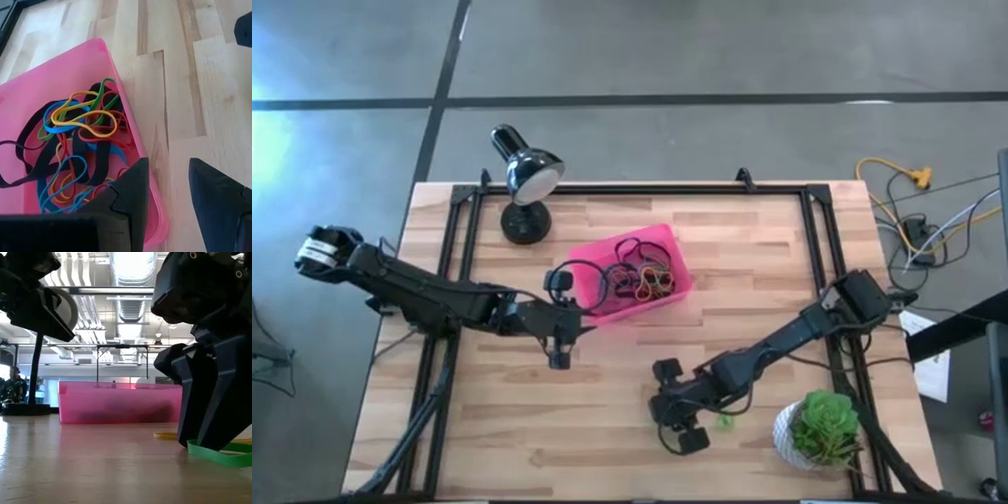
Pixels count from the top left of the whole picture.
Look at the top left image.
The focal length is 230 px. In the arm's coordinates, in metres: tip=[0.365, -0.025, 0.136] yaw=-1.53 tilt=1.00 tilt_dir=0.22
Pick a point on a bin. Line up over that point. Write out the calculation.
Bin: at (7, 105)
Going straight down, the gripper lands at: (198, 227)
Offset right in the picture ≈ -0.248 m
Offset up in the picture ≈ 0.171 m
Picture right, in the arm's axes = (cos(yaw), sin(yaw)) = (cos(-1.53), sin(-1.53)) = (0.041, -0.999)
Picture up, in the arm's axes = (-sin(yaw), cos(yaw)) = (0.999, 0.041)
Move = offset right × picture right + offset up × picture up = -0.248 × (0.041, -0.999) + 0.171 × (0.999, 0.041) = (0.161, 0.255) m
Goal = tip + move = (0.365, -0.025) + (0.161, 0.255) = (0.526, 0.230) m
Distance to move = √(0.161² + 0.255²) = 0.302 m
Lined up to begin with (within 0.02 m)? 0.302 ≥ 0.02, so no
